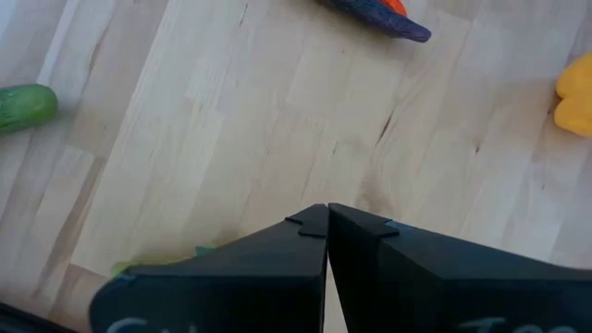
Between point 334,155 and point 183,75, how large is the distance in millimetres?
165

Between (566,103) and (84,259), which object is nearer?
(566,103)

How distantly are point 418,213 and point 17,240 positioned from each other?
387 mm

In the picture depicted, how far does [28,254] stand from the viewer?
28.7 centimetres

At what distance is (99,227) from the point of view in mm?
286

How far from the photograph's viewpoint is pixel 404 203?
281mm

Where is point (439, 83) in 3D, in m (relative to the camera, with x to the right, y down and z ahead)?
(0.135, -0.082, 0.283)

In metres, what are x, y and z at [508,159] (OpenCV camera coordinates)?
(0.198, -0.009, 0.280)

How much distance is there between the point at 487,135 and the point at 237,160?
0.238 meters

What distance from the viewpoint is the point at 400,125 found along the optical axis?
28.3 cm

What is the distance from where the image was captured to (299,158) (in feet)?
0.933

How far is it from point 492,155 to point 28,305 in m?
0.466

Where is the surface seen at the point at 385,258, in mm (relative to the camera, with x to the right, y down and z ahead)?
(18, 19, 63)

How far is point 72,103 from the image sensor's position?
29.0 centimetres

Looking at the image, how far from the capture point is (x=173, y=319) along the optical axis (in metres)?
0.041

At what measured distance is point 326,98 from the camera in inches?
11.24

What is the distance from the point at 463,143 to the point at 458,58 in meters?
0.082

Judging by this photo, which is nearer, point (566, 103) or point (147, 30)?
point (566, 103)

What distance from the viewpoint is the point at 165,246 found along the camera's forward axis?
28.4 centimetres

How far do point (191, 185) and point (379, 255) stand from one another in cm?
25.1
